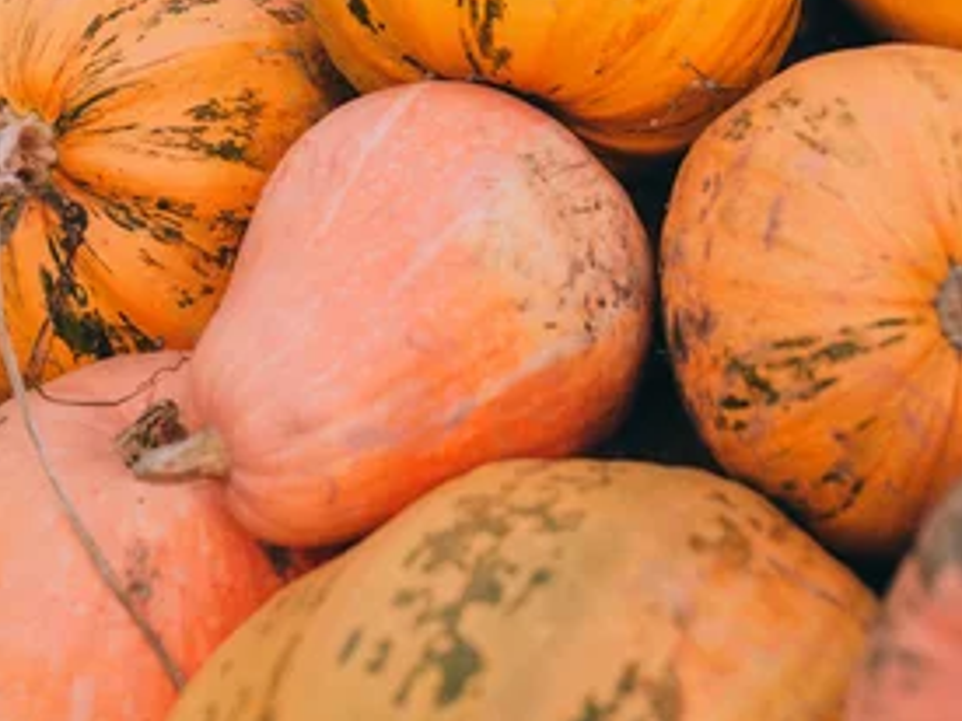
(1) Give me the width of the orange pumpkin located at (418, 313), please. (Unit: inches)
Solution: I'd say 8.0 inches.
